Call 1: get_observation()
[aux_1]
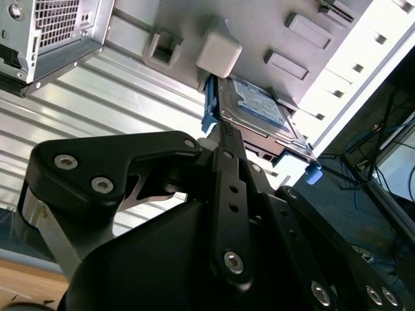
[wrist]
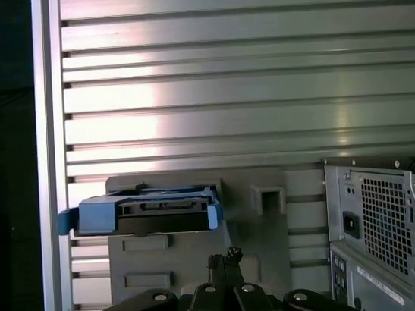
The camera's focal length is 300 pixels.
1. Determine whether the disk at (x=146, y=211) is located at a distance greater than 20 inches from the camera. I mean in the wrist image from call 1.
No
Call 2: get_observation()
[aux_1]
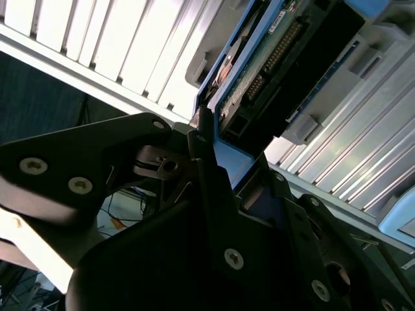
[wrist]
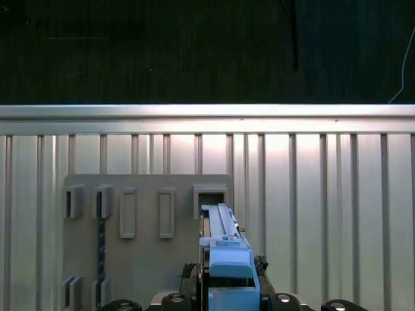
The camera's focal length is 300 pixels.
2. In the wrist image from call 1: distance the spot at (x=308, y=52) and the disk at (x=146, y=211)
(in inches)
11.2 inches
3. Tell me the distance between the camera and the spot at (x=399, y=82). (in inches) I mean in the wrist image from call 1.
14.6 inches
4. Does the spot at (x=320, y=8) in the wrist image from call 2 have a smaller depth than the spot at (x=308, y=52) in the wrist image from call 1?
No
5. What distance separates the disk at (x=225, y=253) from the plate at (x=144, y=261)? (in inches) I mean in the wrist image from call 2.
10.2 inches
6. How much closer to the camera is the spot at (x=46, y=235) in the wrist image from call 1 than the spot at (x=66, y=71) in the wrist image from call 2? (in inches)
31.4 inches
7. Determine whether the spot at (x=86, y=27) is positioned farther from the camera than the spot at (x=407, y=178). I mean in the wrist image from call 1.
Yes
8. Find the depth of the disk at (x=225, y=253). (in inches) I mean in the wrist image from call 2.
5.3 inches
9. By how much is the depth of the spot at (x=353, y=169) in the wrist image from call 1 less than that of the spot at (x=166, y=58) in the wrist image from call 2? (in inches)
34.1 inches
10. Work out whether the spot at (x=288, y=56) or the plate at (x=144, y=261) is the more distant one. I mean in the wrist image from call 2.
The spot at (x=288, y=56)
